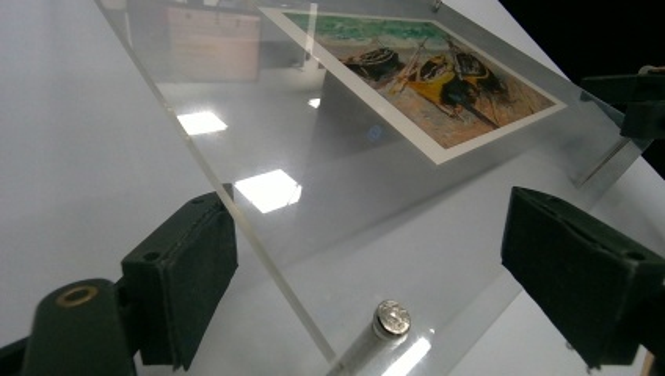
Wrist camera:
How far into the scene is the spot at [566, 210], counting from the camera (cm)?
8.1 cm
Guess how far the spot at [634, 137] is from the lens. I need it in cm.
22.1 cm
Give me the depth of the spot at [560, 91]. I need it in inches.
10.6 in
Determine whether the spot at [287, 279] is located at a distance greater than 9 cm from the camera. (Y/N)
Y
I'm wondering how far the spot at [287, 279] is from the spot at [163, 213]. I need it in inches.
2.1 in
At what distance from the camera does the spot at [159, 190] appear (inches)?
5.1 in
